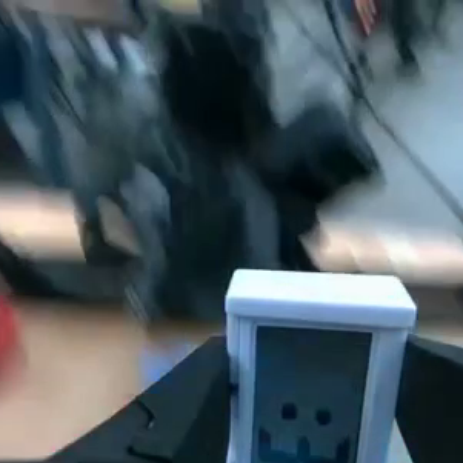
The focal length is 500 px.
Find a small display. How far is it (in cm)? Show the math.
Pixel: (313, 360)
Edge pixels: (253, 422), (359, 428)
Apparent size = sqrt((359 - 253)^2 + (428 - 422)^2) = 106 px
True size: about 2.1 cm
Depth = focal length * true size / apparent size = 500 * 2.1 / 106 = 9.9 cm
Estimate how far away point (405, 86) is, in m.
4.47
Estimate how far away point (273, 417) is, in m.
0.10
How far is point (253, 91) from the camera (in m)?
0.30
